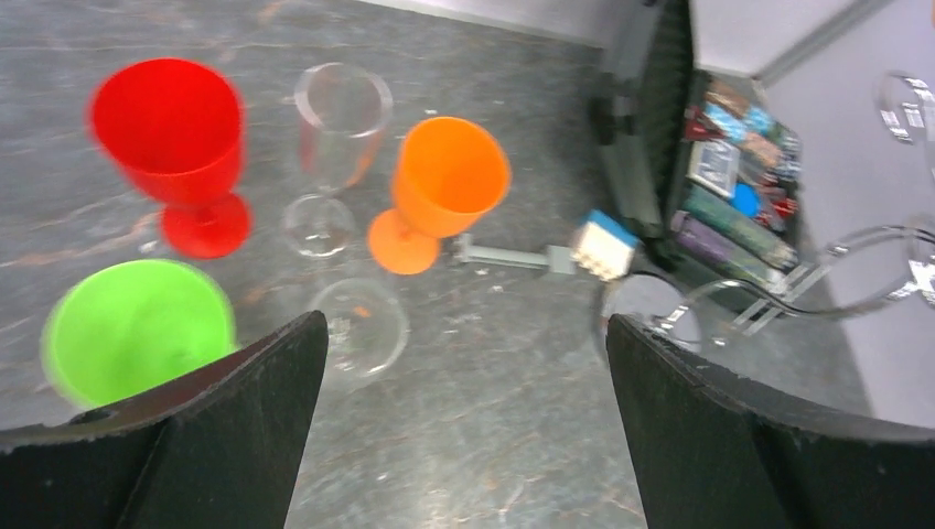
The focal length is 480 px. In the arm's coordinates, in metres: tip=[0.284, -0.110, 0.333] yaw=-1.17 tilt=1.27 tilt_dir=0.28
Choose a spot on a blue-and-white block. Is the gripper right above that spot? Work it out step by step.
Blue-and-white block: pixel (605, 243)
Going straight down, the gripper lands at: (344, 407)
Error right in the image ≈ 0.279 m
Error up in the image ≈ 0.190 m
Image right, in the arm's axes = (cos(yaw), sin(yaw)) = (cos(-1.17), sin(-1.17)) = (0.390, -0.921)
Image up, in the arm's axes = (-sin(yaw), cos(yaw)) = (0.921, 0.390)
Move = error right · image right + error up · image up = 0.279 · (0.390, -0.921) + 0.190 · (0.921, 0.390) = (0.284, -0.183) m
Target = tip + move = (0.284, -0.110) + (0.284, -0.183) = (0.568, -0.293) m
Distance to move = √(0.284² + (-0.183)²) = 0.338 m
Lined up (within 0.02 m)? 0.338 ≥ 0.02, so no
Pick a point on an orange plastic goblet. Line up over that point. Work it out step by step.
Orange plastic goblet: pixel (449, 186)
Going straight down, the gripper lands at: (344, 407)
Error right in the image ≈ 0.063 m
Error up in the image ≈ 0.184 m
Image right, in the arm's axes = (cos(yaw), sin(yaw)) = (cos(-1.17), sin(-1.17)) = (0.390, -0.921)
Image up, in the arm's axes = (-sin(yaw), cos(yaw)) = (0.921, 0.390)
Move = error right · image right + error up · image up = 0.063 · (0.390, -0.921) + 0.184 · (0.921, 0.390) = (0.194, 0.014) m
Target = tip + move = (0.284, -0.110) + (0.194, 0.014) = (0.478, -0.096) m
Distance to move = √(0.194² + 0.014²) = 0.195 m
Lined up before the move (within 0.02 m)? 0.195 ≥ 0.02, so no
